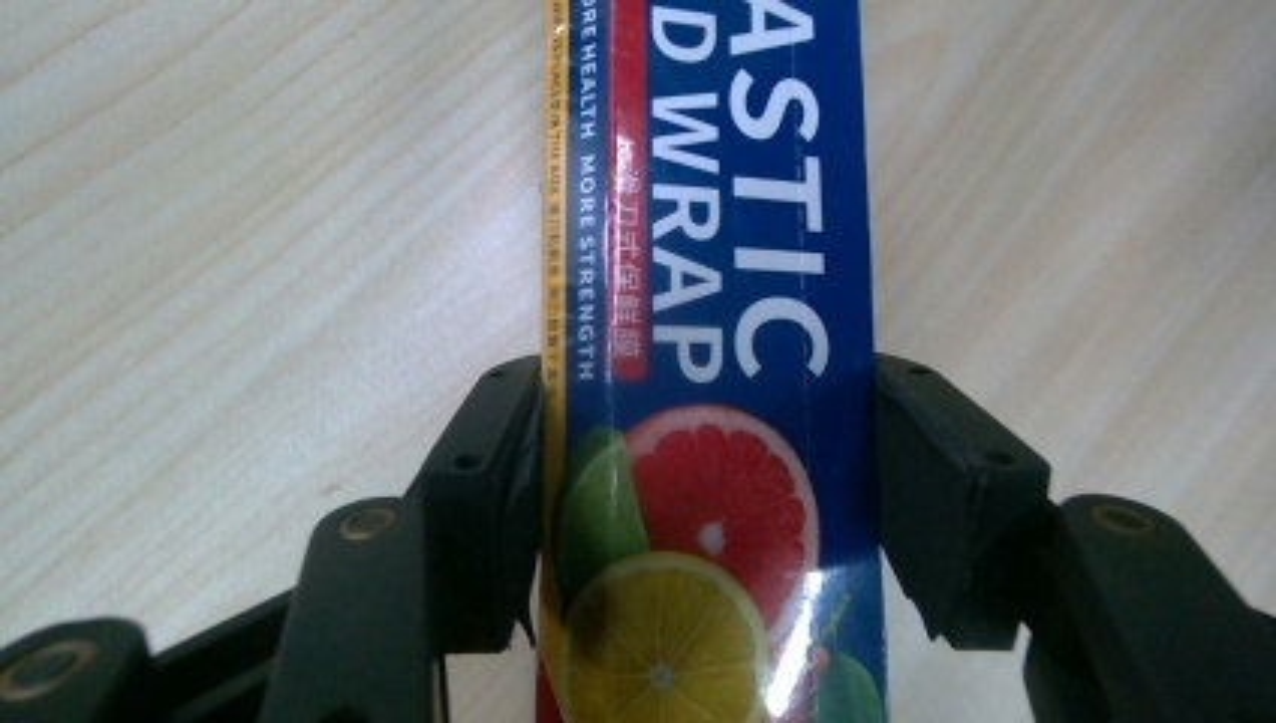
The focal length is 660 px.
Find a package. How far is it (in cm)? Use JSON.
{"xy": [711, 573], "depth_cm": 8.5}
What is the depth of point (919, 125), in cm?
16.9
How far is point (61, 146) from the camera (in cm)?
13.4
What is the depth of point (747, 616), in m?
0.084
